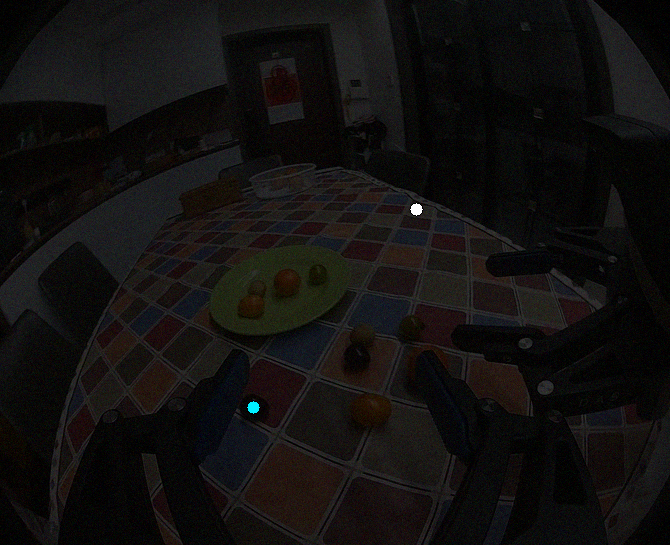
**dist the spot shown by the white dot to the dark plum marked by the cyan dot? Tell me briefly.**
Somewhere around 57.2 centimetres.

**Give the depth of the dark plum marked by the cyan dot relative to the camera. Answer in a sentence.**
It's about 21.7 centimetres away.

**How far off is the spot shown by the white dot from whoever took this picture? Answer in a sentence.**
I'd say 60.6 centimetres.

